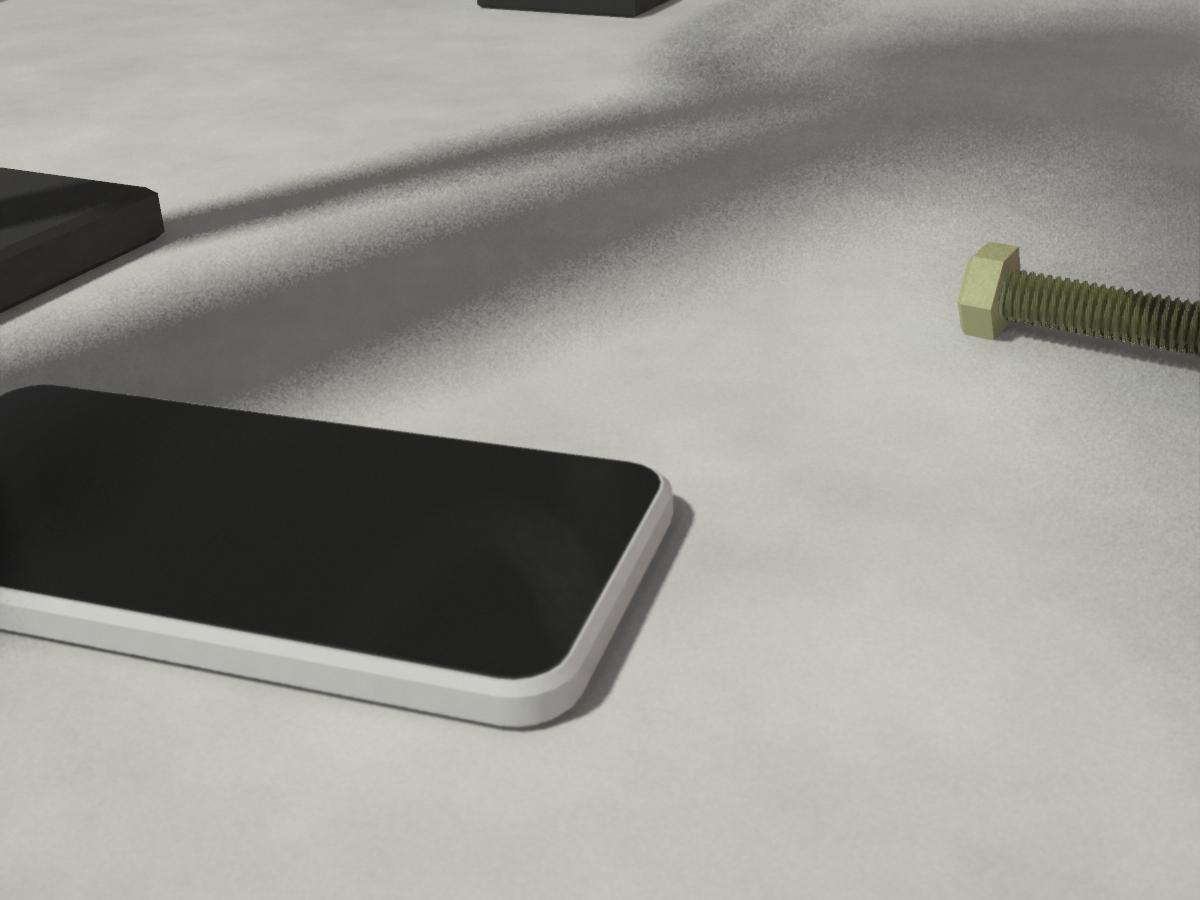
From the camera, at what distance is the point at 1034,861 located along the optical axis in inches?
6.66

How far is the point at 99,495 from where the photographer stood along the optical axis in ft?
0.78

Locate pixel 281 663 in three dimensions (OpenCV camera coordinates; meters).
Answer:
(-0.047, 0.031, 0.200)

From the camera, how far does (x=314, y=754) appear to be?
190 mm

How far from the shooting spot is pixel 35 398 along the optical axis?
27.3cm

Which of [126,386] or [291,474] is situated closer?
[291,474]

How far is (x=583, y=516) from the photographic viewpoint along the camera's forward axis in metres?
0.23

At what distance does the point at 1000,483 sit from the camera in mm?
251

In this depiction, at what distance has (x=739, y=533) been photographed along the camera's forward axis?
9.36 inches

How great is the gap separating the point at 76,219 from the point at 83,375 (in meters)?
0.07

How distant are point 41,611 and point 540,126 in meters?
0.30

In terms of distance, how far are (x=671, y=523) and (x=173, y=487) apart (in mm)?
88

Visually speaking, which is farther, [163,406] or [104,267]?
[104,267]

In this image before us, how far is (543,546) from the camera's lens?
22.0cm

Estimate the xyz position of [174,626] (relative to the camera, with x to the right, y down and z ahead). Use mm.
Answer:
(-64, 26, 204)

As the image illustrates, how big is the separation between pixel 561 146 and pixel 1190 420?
9.48 inches
